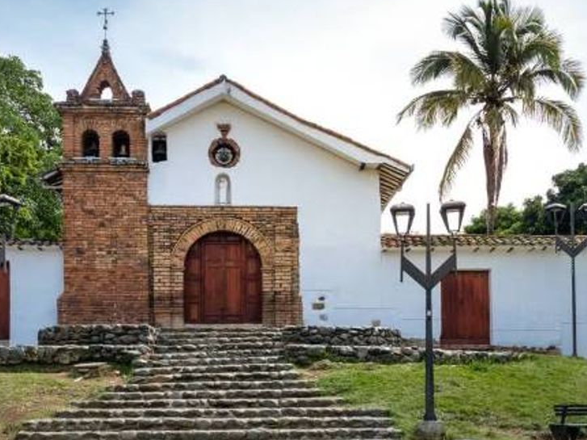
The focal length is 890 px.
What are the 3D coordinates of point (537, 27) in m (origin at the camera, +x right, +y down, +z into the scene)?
(7.06, -5.60, 25.99)

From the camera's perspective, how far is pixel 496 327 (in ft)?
67.6

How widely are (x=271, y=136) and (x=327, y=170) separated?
4.86 ft

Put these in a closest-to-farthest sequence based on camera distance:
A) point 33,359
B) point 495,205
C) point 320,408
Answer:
1. point 320,408
2. point 33,359
3. point 495,205

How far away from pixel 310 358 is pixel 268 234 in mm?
3958

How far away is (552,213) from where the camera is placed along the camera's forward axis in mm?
19982

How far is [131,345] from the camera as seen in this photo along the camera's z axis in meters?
17.0

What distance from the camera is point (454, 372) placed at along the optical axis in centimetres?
1591

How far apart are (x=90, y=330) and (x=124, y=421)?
4148mm

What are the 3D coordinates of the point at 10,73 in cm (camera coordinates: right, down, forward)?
(-1057, -549, 3281)

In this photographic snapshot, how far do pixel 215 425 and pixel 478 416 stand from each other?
4034mm

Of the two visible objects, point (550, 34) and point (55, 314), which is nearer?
point (55, 314)

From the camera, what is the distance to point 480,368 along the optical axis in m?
16.4

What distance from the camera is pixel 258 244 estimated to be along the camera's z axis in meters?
19.8

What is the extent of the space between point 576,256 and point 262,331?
23.1ft

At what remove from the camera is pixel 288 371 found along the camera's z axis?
1579 cm

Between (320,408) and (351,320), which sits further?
(351,320)

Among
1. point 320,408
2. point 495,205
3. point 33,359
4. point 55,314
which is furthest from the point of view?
point 495,205

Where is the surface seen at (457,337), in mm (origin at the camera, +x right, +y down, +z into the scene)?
(3752, 2683, 20614)

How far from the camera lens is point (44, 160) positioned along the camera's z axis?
31.6 meters

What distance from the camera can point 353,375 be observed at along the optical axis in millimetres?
15562

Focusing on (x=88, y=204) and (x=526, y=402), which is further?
(x=88, y=204)

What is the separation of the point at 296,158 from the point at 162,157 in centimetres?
302
